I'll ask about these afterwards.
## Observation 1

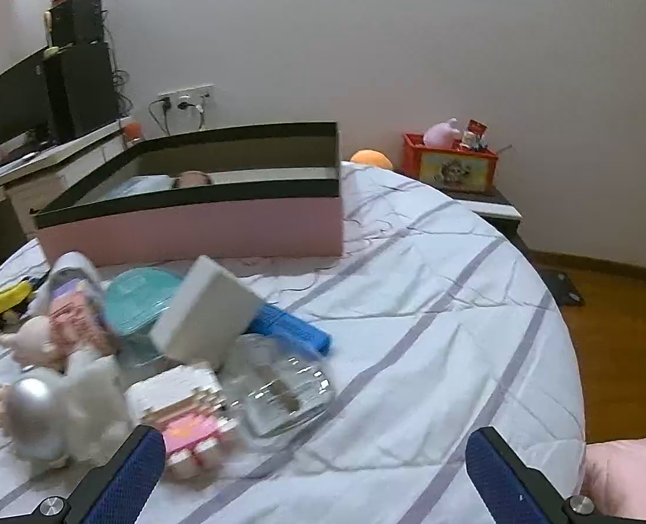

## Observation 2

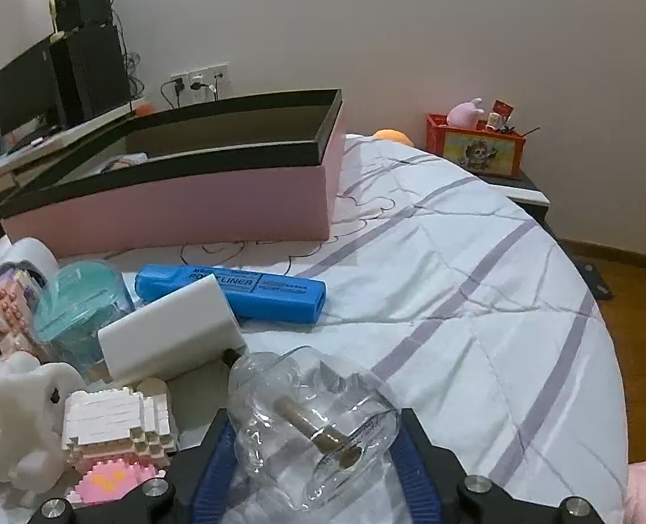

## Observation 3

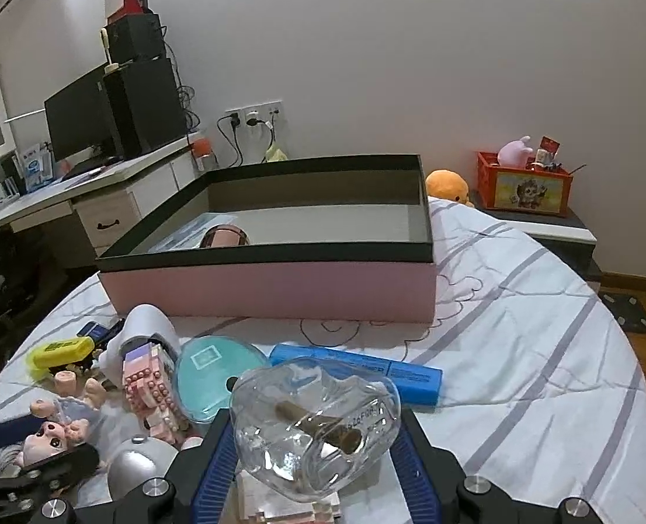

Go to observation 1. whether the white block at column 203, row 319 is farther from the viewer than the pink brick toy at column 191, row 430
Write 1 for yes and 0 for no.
1
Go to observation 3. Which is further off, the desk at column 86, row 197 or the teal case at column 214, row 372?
desk
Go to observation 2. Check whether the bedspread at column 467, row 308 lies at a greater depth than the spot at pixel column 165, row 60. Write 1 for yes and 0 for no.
0
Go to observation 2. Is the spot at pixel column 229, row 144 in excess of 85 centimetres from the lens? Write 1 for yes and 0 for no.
0
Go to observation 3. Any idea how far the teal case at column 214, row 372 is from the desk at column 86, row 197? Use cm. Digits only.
121.2
